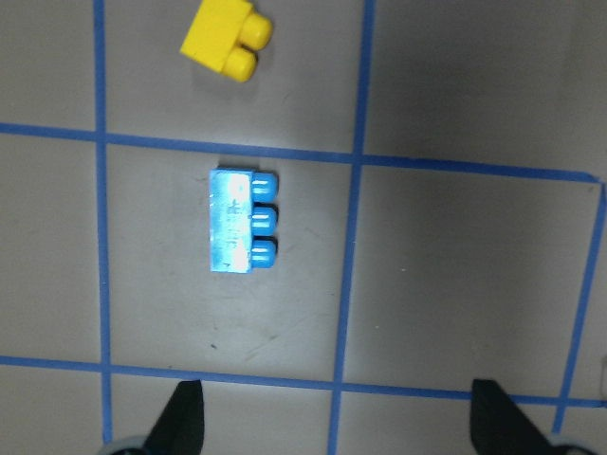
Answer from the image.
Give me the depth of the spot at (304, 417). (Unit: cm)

46.6

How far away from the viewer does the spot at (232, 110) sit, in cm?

40.9

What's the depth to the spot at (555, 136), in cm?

41.2

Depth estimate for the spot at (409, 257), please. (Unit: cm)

43.4

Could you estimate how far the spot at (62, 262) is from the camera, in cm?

43.5

